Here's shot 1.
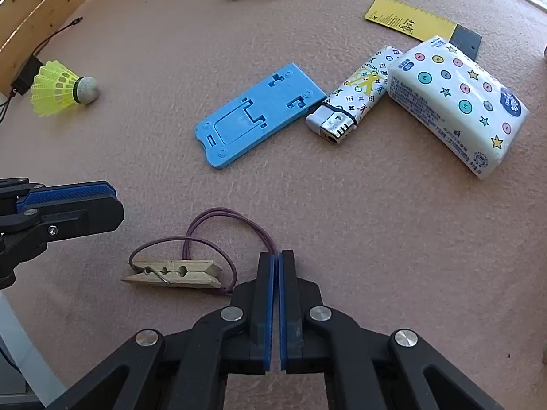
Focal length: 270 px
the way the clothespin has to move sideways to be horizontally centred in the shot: right.
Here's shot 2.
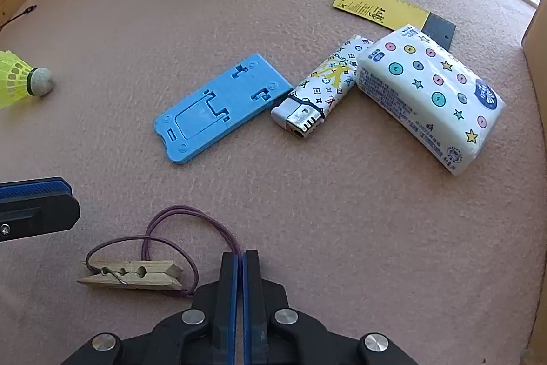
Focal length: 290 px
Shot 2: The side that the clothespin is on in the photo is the left.
